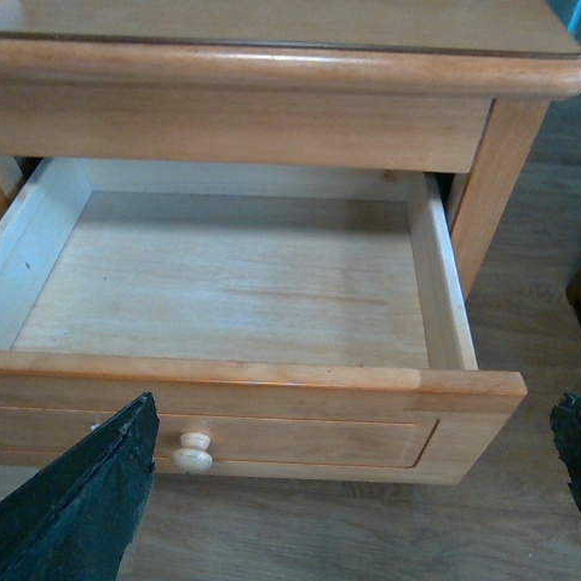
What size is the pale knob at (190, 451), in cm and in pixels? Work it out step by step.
Actual size ~ 2.4 cm
Endpoints: (188, 432), (193, 473)
Size in the image = sqrt((193 - 188)**2 + (473 - 432)**2) = 41 px
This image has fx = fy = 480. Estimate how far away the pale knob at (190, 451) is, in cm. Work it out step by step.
Depth = focal length * actual size / size in the image = 480 * 2.4 / 41 = 28.1 cm
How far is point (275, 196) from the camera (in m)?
0.500
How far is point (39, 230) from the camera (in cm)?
41.0
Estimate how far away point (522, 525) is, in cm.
57.2
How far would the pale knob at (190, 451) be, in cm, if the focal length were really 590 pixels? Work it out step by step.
Depth = focal length * actual size / size in the image = 590 * 2.4 / 41 = 34.5 cm
